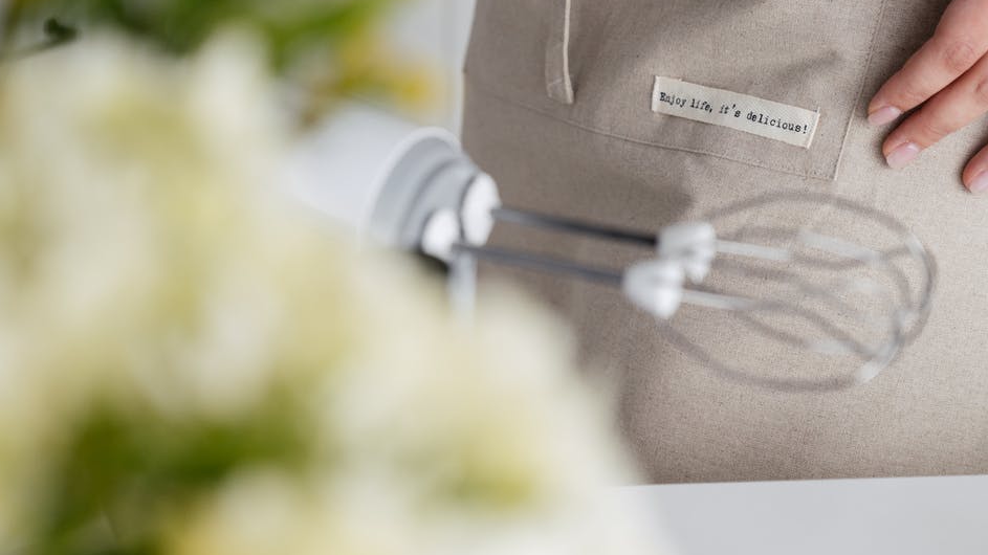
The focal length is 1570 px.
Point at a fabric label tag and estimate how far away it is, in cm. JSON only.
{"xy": [736, 110], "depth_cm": 61.7}
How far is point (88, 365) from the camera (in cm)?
25.7
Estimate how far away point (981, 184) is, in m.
0.58
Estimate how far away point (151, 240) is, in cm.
26.0
